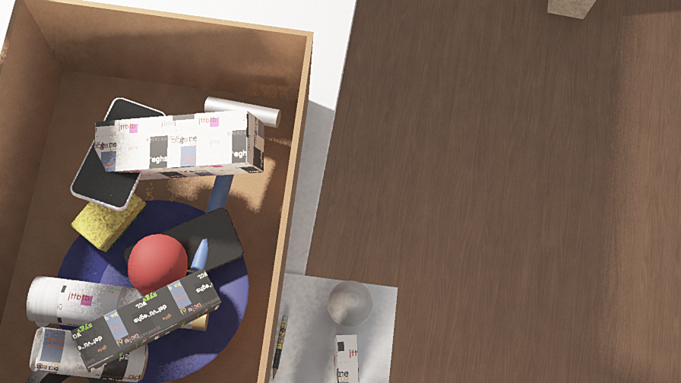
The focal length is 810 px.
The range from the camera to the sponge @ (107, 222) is 1121 mm.
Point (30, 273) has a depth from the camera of 1181 mm.
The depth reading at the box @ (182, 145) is 1047 mm.
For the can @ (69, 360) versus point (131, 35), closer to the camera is the can @ (69, 360).
